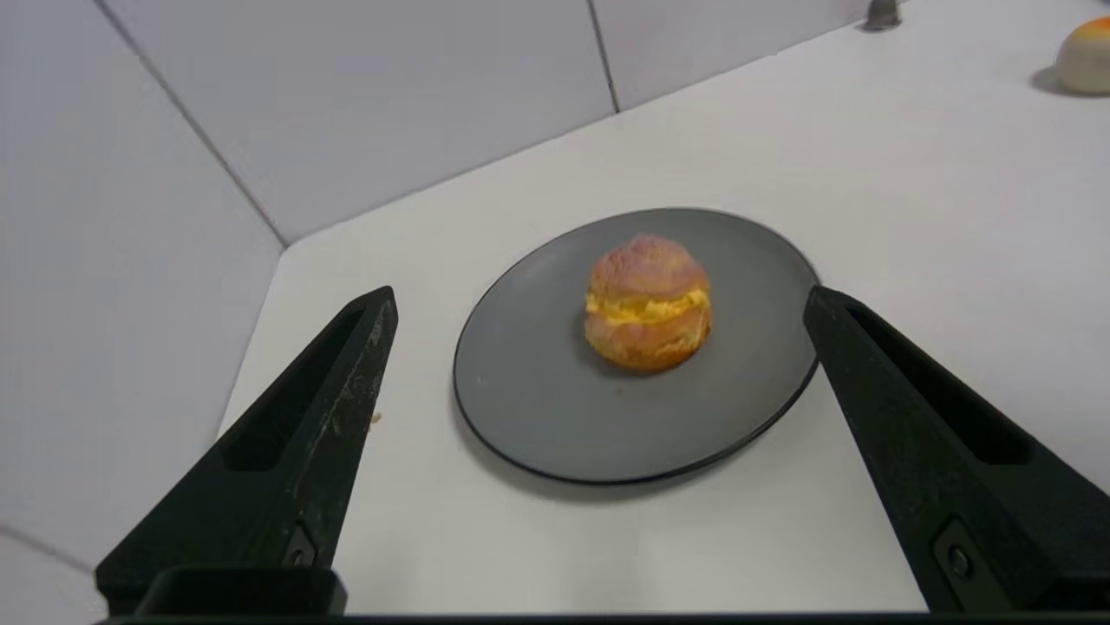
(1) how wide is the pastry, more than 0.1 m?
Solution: No.
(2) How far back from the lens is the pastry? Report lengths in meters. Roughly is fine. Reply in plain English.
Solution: 0.29 m or so.
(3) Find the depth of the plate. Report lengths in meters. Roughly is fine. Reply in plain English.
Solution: Roughly 0.32 m from the viewpoint.
